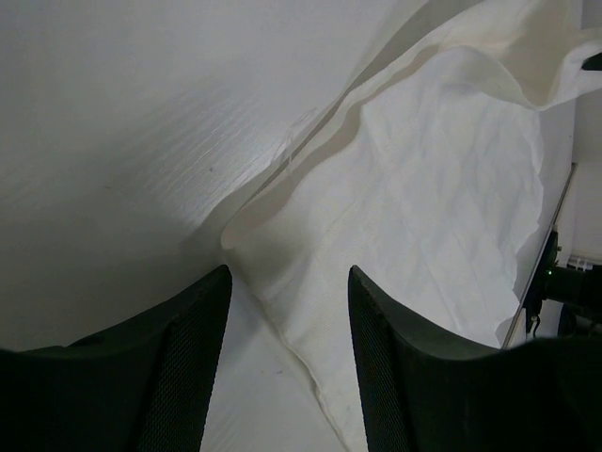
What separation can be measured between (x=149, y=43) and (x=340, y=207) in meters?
0.115

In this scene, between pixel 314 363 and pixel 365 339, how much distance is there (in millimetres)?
107

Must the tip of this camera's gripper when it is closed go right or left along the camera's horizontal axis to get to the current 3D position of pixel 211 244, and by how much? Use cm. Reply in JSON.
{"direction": "left", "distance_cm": 2.9}

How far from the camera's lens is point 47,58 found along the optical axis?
9.6cm

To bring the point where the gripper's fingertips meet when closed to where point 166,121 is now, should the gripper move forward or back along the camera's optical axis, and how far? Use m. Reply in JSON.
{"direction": "back", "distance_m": 0.027}

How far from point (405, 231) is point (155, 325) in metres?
0.191

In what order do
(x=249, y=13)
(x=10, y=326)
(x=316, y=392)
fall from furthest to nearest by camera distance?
(x=316, y=392)
(x=249, y=13)
(x=10, y=326)

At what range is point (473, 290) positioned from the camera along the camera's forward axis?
35.8 centimetres

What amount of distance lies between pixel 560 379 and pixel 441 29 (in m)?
0.245

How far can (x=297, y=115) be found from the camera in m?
0.164

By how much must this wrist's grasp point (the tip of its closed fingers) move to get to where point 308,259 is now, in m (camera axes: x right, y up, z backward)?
(0.010, 0.002, -0.034)

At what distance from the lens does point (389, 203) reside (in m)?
0.226

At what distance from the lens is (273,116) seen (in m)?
0.154

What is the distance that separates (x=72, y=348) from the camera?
0.068 meters

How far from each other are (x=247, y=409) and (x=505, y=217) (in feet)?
1.155

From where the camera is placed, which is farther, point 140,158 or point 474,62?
point 474,62

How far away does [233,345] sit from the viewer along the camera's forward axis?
0.521ft

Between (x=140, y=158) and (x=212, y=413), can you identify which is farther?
(x=212, y=413)

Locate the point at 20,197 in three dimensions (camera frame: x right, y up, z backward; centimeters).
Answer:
(-7.5, 0.9, -9.7)

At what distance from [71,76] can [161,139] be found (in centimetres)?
3.0

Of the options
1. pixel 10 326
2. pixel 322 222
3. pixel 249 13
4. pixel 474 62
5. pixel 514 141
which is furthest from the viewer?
pixel 514 141

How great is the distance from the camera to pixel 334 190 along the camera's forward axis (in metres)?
0.188

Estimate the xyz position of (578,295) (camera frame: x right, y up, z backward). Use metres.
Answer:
(0.466, -0.110, -0.613)

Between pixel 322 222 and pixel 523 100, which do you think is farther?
pixel 523 100

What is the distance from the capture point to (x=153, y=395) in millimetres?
72

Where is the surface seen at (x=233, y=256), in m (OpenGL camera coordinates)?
(-0.027, -0.011, -0.151)

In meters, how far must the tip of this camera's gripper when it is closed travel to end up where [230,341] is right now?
0.040
